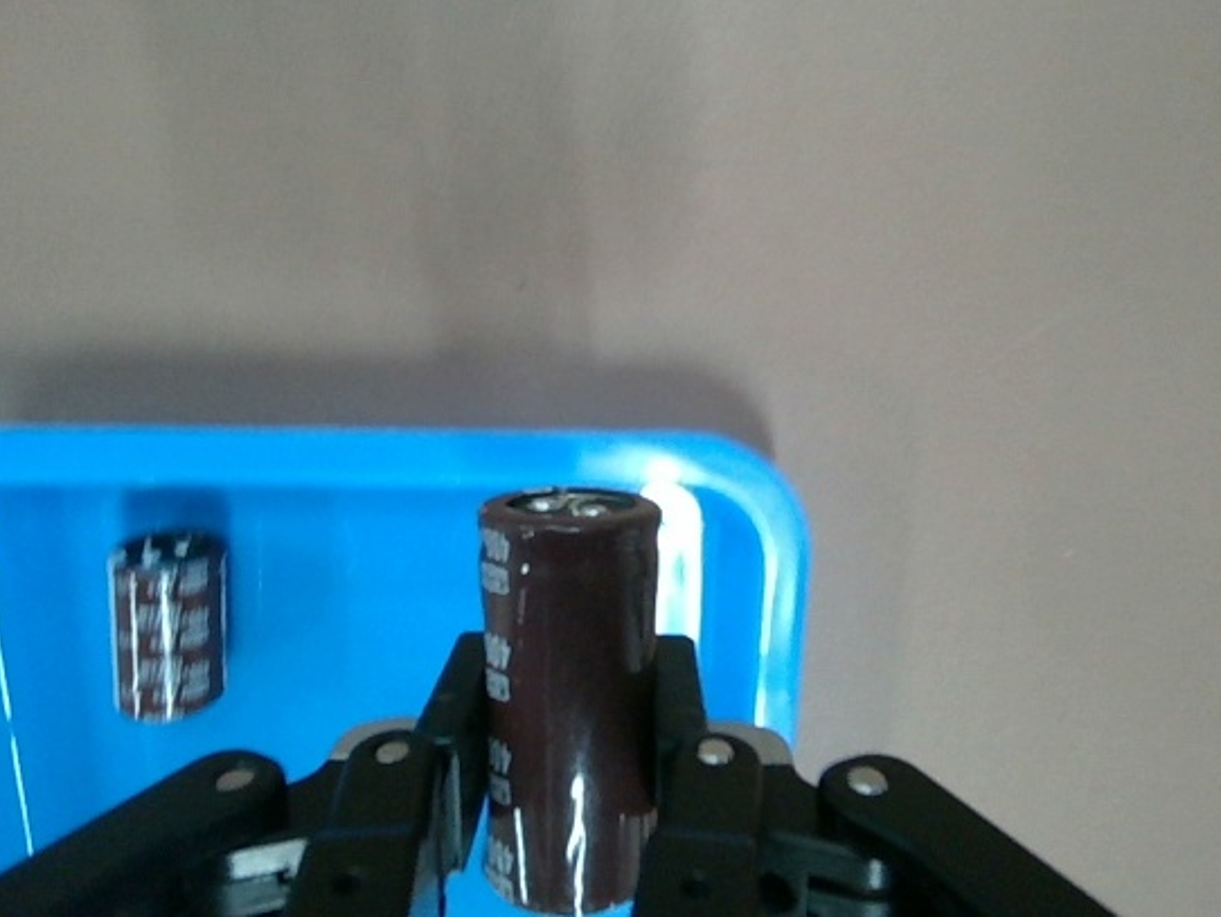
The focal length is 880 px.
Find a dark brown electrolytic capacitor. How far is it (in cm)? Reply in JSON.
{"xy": [566, 692], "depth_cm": 13.1}
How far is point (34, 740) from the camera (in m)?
0.27
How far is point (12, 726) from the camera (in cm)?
26.8
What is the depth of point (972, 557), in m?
0.28
